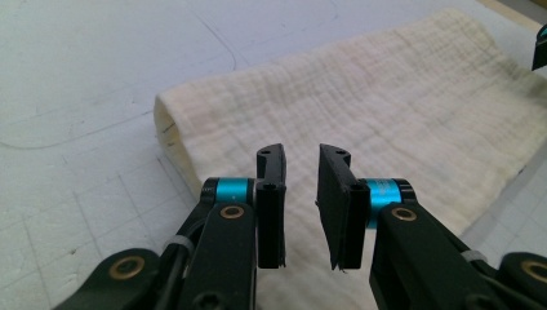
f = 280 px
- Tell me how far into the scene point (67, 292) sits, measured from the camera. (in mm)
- Approximately 105 mm.
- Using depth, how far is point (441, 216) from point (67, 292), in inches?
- approx 7.0 in
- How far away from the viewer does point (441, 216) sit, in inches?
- About 6.1 in from the camera.
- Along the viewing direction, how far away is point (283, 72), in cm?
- Roughly 16.7 cm.
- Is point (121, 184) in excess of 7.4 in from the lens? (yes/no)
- no
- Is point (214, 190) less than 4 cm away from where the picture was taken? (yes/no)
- no
